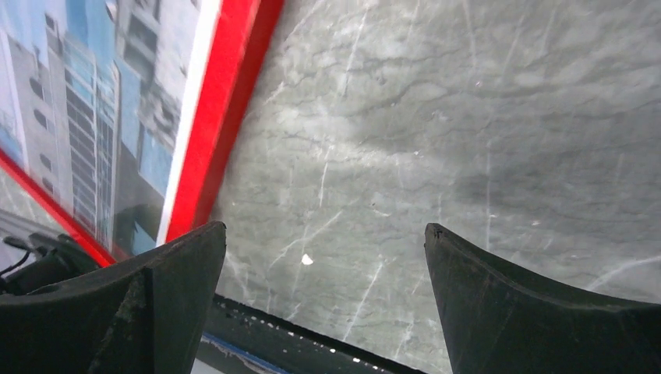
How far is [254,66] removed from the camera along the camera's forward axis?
186 millimetres

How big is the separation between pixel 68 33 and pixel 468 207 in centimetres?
31.2

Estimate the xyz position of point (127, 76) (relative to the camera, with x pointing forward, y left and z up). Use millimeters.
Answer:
(245, 153, 79)

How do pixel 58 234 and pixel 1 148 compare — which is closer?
pixel 1 148

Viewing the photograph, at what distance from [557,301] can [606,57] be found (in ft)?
0.33

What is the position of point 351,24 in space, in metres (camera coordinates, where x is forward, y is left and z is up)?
(0.154, -0.007, 0.073)

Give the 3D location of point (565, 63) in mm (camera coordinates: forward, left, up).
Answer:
(122, -84, 45)

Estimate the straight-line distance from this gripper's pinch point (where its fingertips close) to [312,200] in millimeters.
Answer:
64

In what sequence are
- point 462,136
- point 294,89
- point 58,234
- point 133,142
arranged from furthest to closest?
point 58,234 → point 133,142 → point 294,89 → point 462,136

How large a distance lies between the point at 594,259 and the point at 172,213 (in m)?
0.28

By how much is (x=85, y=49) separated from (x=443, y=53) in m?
0.27

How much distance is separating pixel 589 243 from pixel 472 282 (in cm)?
8.5

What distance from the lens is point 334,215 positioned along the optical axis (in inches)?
8.21

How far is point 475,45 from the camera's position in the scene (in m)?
0.13

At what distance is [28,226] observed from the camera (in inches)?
20.73

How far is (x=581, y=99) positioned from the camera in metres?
0.12

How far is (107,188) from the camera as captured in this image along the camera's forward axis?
328 mm

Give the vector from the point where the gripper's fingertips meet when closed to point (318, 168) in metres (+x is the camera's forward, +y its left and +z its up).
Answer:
(0.050, 0.005, 0.029)

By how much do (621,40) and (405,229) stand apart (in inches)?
4.71

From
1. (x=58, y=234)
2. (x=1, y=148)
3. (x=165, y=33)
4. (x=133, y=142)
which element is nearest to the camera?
(x=165, y=33)

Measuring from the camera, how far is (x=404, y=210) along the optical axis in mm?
182

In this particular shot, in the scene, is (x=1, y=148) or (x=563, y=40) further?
(x=1, y=148)

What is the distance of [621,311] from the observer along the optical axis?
0.151 feet

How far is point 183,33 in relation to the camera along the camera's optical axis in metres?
0.20

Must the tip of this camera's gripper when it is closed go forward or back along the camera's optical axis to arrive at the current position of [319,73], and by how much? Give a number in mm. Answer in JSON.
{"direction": "forward", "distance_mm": 23}

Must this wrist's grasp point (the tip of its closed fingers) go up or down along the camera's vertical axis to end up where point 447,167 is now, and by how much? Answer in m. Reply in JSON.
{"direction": "up", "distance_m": 0.027}

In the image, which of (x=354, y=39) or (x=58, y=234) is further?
(x=58, y=234)
